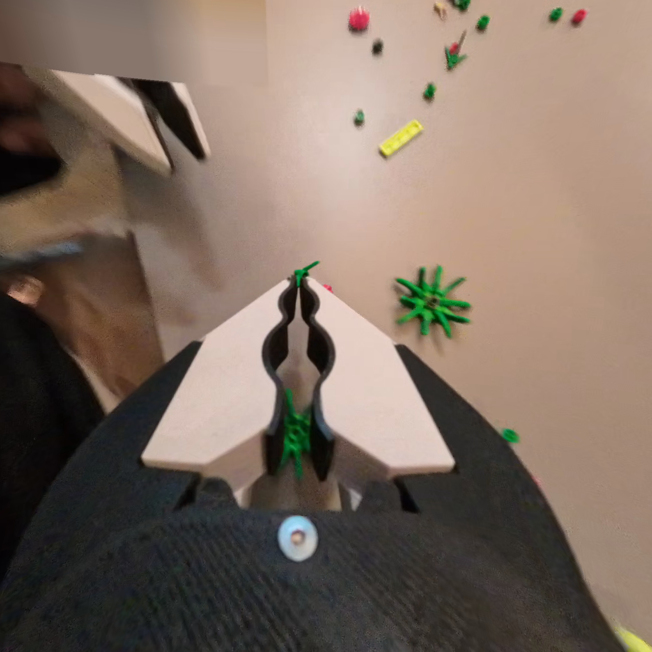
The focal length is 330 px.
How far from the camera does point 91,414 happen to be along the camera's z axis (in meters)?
0.20

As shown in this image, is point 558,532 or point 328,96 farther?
point 328,96

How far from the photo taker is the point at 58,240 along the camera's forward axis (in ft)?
0.85

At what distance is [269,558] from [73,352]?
0.838 ft

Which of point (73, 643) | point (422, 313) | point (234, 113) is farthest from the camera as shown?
point (234, 113)

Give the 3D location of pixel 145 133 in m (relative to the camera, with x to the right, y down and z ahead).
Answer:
(-0.075, -0.079, 0.126)

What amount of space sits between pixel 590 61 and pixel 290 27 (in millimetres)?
209

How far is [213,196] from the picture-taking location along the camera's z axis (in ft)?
0.68

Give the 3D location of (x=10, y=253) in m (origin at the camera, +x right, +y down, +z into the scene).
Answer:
(-0.264, -0.061, 0.252)

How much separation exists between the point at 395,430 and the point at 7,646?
0.07 metres

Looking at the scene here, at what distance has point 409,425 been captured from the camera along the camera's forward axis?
2.94 inches

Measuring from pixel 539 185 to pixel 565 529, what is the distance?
19.7cm

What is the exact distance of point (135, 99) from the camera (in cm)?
12.4

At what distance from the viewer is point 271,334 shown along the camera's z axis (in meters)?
0.10

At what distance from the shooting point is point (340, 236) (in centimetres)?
20.6

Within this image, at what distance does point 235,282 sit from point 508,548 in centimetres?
17.6

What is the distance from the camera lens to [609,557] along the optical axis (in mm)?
190

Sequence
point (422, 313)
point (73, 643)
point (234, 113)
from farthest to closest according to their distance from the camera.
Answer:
point (234, 113) > point (422, 313) > point (73, 643)

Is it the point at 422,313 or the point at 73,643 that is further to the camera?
the point at 422,313

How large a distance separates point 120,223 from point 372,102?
223mm

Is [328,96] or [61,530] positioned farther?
[328,96]

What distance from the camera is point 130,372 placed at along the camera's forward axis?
0.811 feet

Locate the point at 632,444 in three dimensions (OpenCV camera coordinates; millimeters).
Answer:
(164, 63, 198)
